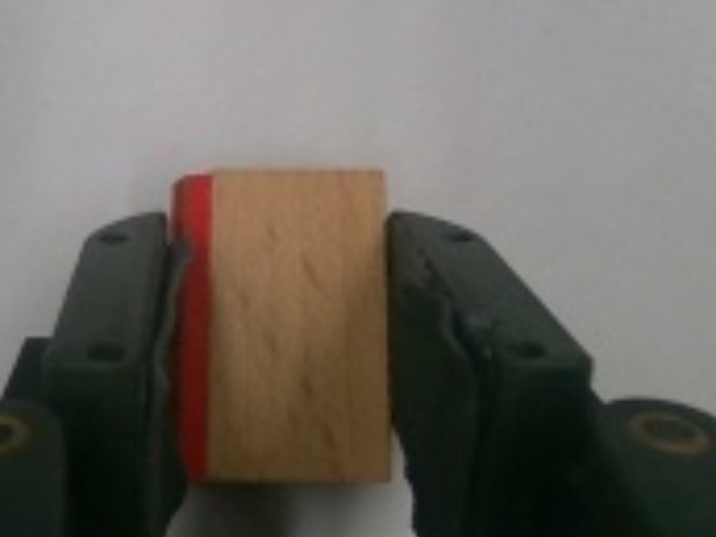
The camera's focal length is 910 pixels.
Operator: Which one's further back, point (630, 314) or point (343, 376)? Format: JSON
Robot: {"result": "point (630, 314)"}
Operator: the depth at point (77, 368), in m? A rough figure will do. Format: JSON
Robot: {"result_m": 0.07}
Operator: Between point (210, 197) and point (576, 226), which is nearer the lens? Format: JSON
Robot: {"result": "point (210, 197)"}
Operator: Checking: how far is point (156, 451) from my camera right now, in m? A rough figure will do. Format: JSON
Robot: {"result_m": 0.07}
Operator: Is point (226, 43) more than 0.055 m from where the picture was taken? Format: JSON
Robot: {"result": true}
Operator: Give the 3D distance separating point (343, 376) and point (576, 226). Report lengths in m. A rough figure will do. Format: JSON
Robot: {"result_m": 0.05}
